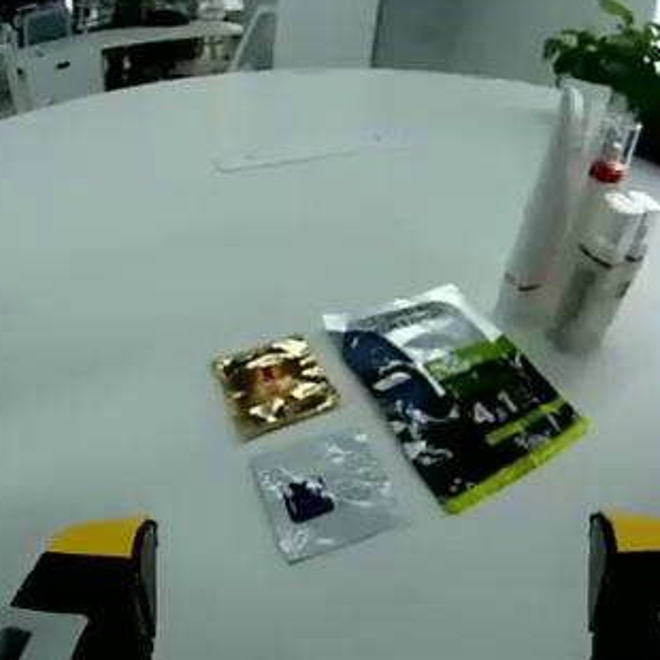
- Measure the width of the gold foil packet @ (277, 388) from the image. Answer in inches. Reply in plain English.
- The true width of the gold foil packet @ (277, 388) is 2.4 in.
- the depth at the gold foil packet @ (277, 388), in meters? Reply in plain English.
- The gold foil packet @ (277, 388) lies at roughly 0.267 m from the camera.
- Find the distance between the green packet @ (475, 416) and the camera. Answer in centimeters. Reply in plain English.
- The green packet @ (475, 416) has a depth from the camera of 26.4 cm.
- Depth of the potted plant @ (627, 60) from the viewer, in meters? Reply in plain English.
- The depth of the potted plant @ (627, 60) is 0.733 m.
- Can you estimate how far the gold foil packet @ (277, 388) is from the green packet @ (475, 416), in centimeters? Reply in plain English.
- A string stretched from the green packet @ (475, 416) to the gold foil packet @ (277, 388) would measure 12.1 cm.
